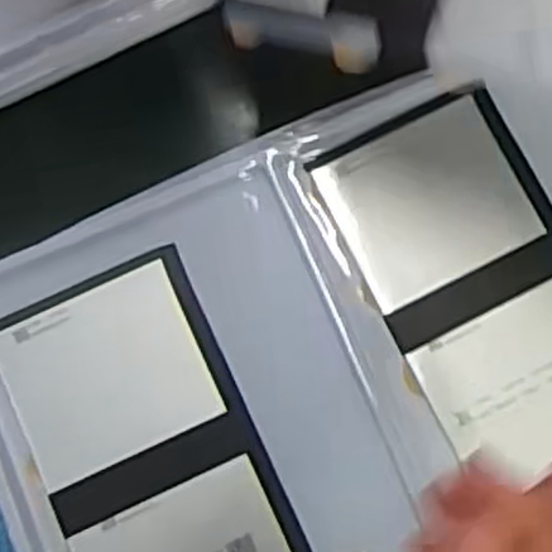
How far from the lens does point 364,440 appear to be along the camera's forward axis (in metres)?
0.400

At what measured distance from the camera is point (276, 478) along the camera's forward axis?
402mm

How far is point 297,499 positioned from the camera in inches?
15.72

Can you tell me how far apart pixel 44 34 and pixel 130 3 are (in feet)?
0.131

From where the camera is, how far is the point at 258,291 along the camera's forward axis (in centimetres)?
41.7

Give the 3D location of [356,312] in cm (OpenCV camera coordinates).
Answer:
(3.6, 1.6, 41.2)

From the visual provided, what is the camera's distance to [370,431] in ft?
1.315

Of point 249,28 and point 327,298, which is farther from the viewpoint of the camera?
point 327,298

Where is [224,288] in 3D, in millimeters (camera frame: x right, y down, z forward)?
(-23, 5, 419)

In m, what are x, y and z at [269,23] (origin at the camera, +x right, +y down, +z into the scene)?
(-0.002, -0.093, 0.342)

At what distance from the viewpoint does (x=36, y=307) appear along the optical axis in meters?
0.420

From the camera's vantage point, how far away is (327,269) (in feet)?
1.364

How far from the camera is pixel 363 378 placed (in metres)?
0.406

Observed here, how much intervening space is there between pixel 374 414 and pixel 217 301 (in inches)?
3.35

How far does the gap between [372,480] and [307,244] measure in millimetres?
105

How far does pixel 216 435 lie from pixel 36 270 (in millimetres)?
107

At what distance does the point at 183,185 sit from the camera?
16.53 inches

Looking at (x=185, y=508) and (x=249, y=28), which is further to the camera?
(x=185, y=508)

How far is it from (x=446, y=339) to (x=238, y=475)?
0.351 feet

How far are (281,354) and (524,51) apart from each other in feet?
0.605
